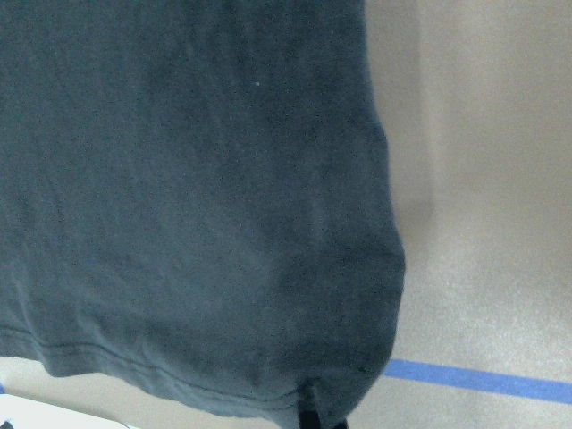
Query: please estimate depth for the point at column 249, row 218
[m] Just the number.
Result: 0.170
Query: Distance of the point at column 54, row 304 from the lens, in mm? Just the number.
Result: 233
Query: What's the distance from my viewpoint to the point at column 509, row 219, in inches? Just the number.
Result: 5.6
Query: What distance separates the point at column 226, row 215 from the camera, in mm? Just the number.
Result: 174
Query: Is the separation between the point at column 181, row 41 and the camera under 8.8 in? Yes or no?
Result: Yes.
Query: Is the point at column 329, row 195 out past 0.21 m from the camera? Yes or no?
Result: No.
